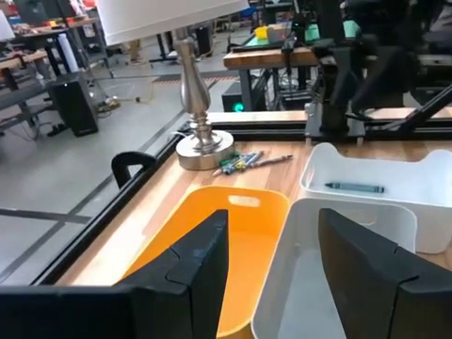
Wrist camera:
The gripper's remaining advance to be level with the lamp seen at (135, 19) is 15.4 in.
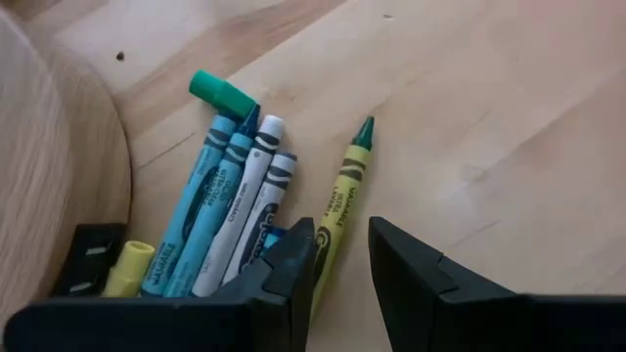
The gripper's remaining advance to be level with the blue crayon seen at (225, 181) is 0.3 in.
